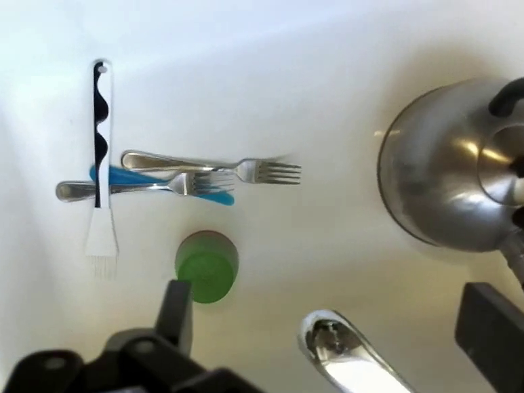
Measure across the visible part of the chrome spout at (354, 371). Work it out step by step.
Real size ~ 2.6 cm
Edge pixels: (337, 387), (376, 351)
Size in the image = sqrt((376 - 337)**2 + (387 - 351)**2) = 53 px
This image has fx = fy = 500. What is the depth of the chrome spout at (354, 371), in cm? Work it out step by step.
Distance from the camera = focal length * real size / size in the image = 500 * 2.6 / 53 = 24.5 cm
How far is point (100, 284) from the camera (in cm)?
61.4
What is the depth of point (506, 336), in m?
0.132
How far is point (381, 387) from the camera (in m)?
0.249
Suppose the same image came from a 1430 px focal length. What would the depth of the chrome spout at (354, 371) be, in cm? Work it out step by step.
Distance from the camera = focal length * real size / size in the image = 1430 * 2.6 / 53 = 70.2 cm
